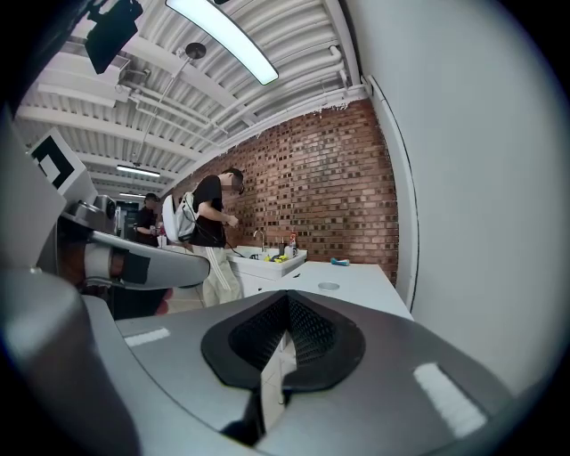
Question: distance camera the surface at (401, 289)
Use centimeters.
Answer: Looks like 77.9 centimeters.

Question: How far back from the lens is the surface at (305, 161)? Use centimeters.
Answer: 139.1 centimeters.

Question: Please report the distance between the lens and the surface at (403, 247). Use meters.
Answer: Maybe 0.830 meters.

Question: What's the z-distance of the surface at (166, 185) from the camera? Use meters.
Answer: Estimated at 4.369 meters.

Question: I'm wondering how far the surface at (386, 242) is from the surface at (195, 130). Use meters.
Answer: Around 3.508 meters, point to point.

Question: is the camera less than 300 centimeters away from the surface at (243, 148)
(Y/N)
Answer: Y

